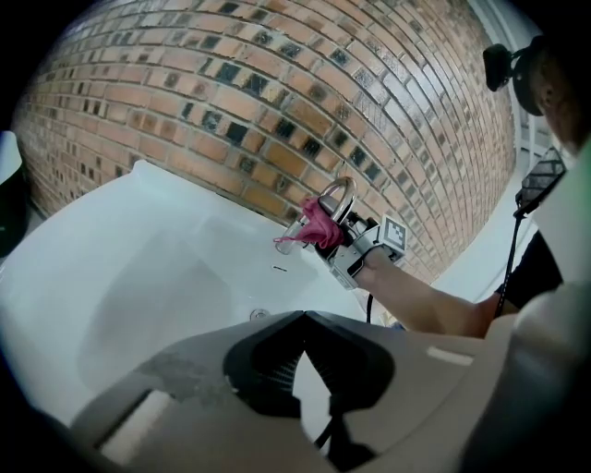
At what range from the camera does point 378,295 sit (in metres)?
0.21

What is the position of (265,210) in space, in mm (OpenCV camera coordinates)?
(-94, -85, 398)

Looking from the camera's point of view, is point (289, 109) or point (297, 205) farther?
point (297, 205)

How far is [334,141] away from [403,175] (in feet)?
0.84

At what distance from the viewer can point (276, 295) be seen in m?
0.34

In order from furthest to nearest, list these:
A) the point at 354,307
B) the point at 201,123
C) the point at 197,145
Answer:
the point at 354,307 → the point at 197,145 → the point at 201,123

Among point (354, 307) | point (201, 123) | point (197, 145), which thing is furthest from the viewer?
point (354, 307)

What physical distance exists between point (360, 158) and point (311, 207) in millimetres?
220

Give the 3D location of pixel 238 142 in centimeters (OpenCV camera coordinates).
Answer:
(-14.3, -23.5, 28.5)

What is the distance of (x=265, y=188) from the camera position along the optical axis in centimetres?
36.2

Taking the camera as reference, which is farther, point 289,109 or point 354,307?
point 354,307

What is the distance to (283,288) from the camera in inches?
14.18

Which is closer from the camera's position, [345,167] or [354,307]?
[345,167]

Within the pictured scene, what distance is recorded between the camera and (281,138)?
0.958ft

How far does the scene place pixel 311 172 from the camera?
347 mm

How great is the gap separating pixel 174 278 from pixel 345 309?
490 millimetres

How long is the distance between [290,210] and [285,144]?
0.18 meters

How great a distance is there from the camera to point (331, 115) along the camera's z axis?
27.0cm

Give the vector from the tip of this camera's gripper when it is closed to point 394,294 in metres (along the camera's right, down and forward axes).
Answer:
(0.150, 0.037, 0.082)

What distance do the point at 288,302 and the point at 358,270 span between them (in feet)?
0.70

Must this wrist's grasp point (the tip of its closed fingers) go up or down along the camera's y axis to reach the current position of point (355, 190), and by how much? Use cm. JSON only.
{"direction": "up", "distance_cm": 13.2}

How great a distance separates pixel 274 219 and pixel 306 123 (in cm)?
27.5

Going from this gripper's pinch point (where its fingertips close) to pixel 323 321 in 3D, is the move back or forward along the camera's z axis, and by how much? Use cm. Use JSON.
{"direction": "back", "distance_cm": 2.8}

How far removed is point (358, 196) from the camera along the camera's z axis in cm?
39.7

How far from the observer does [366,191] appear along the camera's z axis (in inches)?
15.34

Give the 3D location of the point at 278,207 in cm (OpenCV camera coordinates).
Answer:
(-5.6, -9.2, 39.7)

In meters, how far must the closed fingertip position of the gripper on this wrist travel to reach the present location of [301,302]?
0.28
